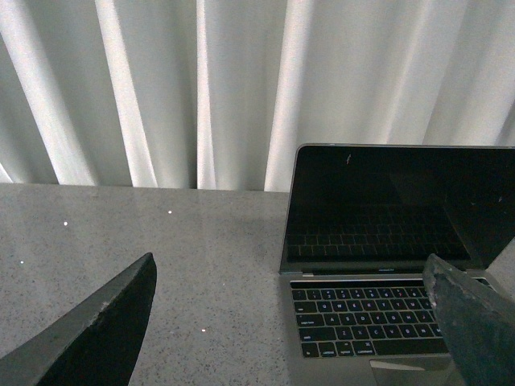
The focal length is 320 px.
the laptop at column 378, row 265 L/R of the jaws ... Right
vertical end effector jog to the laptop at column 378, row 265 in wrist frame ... Down by 9 inches
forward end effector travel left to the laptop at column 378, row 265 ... 10 inches
